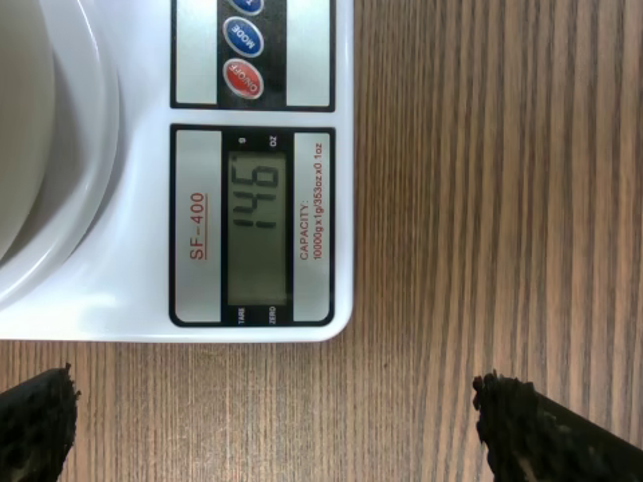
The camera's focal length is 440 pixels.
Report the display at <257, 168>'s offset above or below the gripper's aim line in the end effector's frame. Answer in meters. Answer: up: 0.030 m
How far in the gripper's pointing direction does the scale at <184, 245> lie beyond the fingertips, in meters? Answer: about 0.059 m
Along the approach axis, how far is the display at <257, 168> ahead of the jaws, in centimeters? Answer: about 7.3 cm
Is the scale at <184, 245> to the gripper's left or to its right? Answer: left
